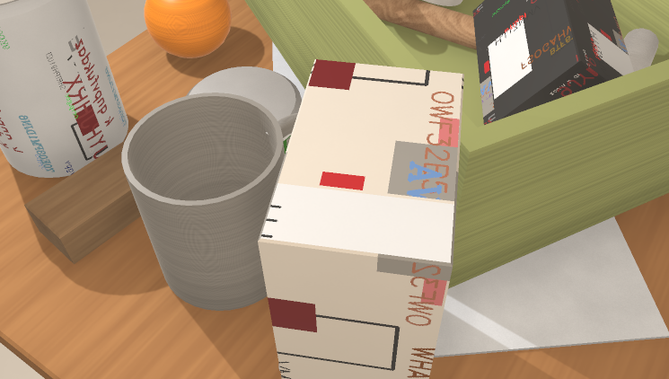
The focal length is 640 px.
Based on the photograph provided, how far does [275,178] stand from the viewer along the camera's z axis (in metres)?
0.330

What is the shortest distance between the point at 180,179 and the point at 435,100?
203 mm

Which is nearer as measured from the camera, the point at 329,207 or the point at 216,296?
the point at 329,207

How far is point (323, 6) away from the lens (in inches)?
16.18

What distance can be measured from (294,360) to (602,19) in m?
0.306

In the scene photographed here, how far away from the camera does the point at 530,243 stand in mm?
395

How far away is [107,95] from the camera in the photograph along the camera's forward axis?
440mm

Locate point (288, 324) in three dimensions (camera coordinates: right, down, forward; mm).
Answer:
(-17, 50, 241)

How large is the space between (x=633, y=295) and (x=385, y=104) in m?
0.233

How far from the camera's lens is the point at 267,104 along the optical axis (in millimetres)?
449

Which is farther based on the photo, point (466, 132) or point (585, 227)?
point (585, 227)

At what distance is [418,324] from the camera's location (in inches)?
8.85

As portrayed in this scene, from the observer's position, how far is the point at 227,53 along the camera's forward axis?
0.549 meters

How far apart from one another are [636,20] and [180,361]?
46.1cm

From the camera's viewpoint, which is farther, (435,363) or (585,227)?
(585,227)

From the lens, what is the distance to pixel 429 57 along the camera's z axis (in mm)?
534

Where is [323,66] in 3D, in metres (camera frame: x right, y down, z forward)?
(-0.004, -0.050, 0.260)
